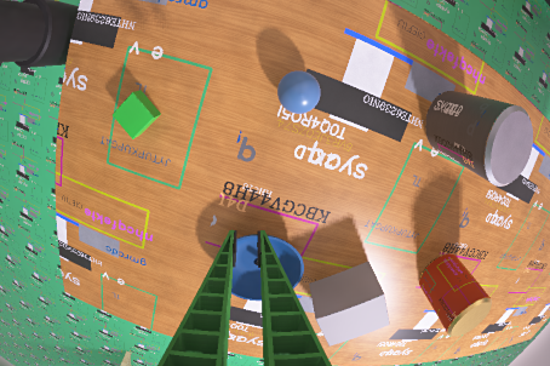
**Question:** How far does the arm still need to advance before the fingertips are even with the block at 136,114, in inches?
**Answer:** Roughly 4.0 in ahead of the tips.

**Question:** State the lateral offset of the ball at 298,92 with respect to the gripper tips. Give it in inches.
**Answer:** 1.7 in right, more or less.

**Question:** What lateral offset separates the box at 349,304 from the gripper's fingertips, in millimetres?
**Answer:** Should be 120 mm right.

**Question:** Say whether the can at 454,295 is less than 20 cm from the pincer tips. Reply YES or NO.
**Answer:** NO

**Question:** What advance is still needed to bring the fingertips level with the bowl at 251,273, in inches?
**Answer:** Approximately 4.2 in.

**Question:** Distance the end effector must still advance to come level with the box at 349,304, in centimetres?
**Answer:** 4.5 cm ahead.

